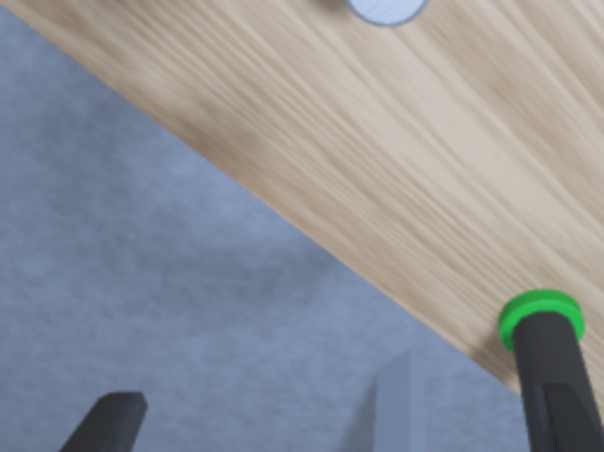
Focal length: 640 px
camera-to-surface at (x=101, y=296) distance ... 1.92 metres
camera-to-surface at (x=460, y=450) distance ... 2.18 metres
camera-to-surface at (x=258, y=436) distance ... 2.25 metres
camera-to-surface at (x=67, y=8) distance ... 0.53 metres
